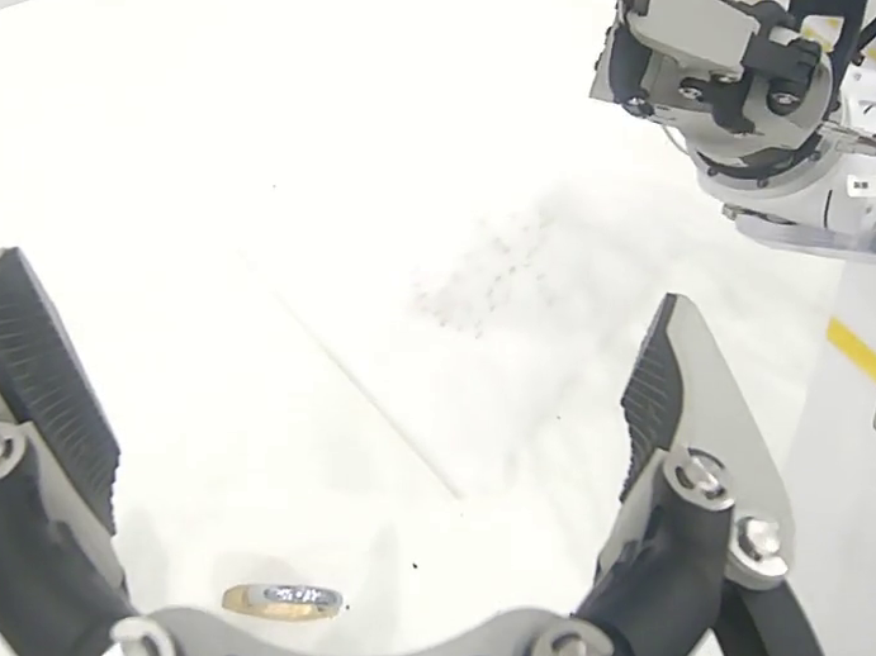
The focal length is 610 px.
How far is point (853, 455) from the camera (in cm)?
134.4
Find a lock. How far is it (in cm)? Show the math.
Position in the image: (283, 599)
Edges: (222, 602), (344, 602)
Span in pixels = 344 - 222 = 122 px
True span ~ 5.5 cm
Distance = focal length * true span / span in pixels = 610 * 5.5 / 122 = 27.5 cm
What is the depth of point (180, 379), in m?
0.312
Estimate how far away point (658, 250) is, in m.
0.481
